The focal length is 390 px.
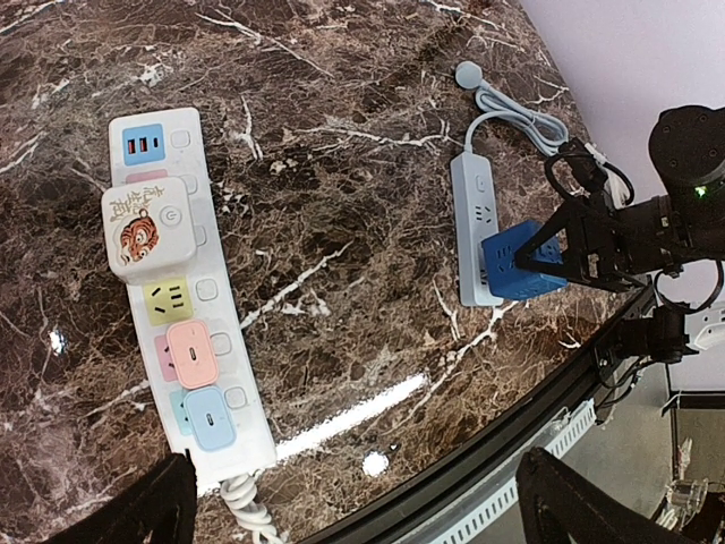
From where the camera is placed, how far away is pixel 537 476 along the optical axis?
82 mm

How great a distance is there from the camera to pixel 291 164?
353 mm

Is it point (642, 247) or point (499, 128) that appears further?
point (499, 128)

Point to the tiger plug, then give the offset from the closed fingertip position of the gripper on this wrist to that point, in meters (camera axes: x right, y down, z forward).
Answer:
(147, 230), offset (-0.125, -0.079, 0.117)

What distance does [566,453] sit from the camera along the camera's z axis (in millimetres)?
455

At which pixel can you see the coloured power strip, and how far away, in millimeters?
(213,297), 278 millimeters

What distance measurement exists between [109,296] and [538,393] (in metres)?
0.488

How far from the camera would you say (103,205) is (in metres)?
0.202

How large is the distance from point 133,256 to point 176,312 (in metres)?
0.070

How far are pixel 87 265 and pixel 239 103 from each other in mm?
203

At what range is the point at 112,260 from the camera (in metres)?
0.200

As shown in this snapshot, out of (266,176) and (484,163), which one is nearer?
(266,176)

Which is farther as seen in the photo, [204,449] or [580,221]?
[580,221]

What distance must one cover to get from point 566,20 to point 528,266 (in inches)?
25.64

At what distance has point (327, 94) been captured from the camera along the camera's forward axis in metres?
0.382

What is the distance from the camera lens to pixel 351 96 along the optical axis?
1.294 feet

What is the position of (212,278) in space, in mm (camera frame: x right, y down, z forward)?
(-105, 4, 280)

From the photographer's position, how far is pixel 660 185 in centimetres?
57.4

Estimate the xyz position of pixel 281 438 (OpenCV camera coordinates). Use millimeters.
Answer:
(-61, 141, 310)
